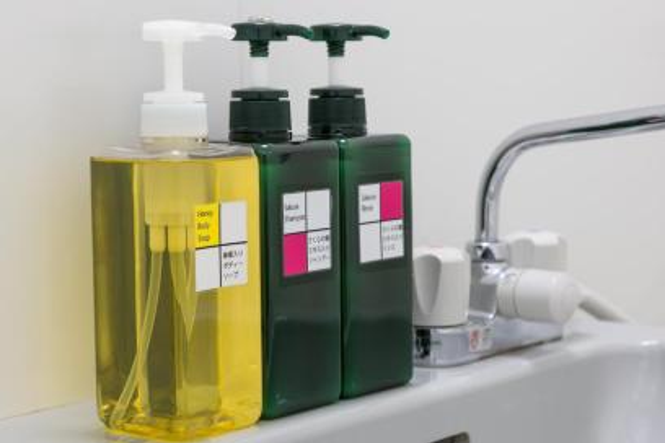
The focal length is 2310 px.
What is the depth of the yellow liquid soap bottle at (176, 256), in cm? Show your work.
Endpoints: (170, 21), (181, 441)
True size ≈ 21.4 cm
Size in pixels = √((181 - 170)² + (441 - 21)²) = 420 px
Distance from the camera = focal length × true size / size in pixels = 2310 × 21.4 / 420 = 117.7 cm
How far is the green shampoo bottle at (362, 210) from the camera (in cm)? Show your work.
Endpoints: (343, 23), (392, 386)
True size ≈ 20.3 cm
Size in pixels = √((392 - 343)² + (386 - 23)²) = 366 px
Distance from the camera = focal length × true size / size in pixels = 2310 × 20.3 / 366 = 128.1 cm
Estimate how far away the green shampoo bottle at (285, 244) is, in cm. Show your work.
Endpoints: (267, 19), (312, 407)
True size ≈ 20.7 cm
Size in pixels = √((312 - 267)² + (407 - 19)²) = 391 px
Distance from the camera = focal length × true size / size in pixels = 2310 × 20.7 / 391 = 122.3 cm
